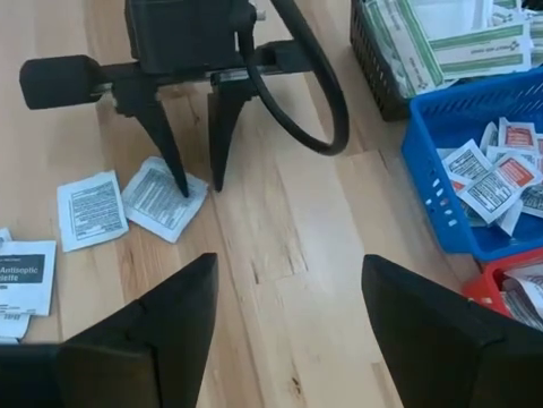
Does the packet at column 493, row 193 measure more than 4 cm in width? no
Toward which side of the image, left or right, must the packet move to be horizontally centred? left
